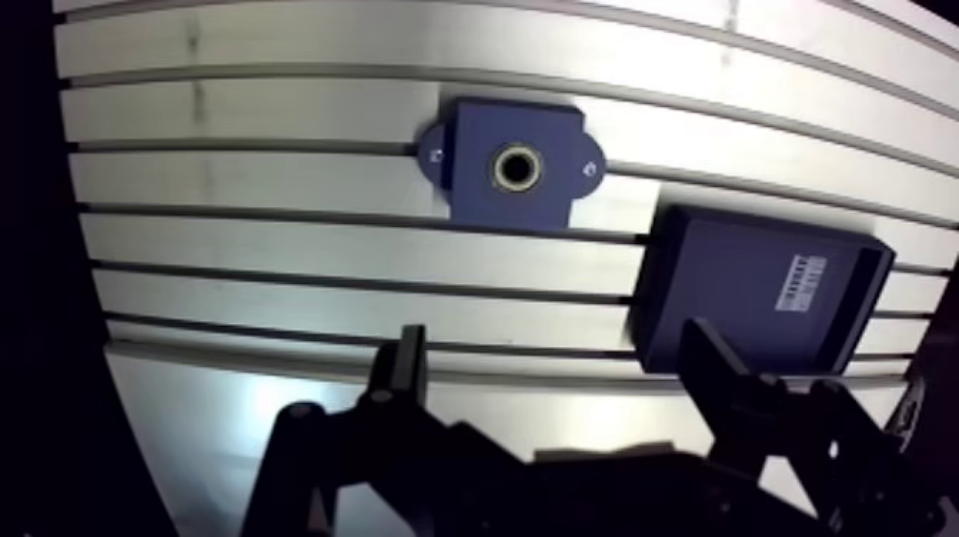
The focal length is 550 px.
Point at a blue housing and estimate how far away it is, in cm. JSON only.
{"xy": [478, 179], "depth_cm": 32.5}
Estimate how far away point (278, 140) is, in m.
0.342
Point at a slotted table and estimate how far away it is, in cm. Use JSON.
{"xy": [257, 236], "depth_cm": 37.0}
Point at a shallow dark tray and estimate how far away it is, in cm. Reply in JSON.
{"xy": [757, 293], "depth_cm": 38.5}
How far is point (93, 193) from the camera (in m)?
0.350
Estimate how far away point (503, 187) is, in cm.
32.7
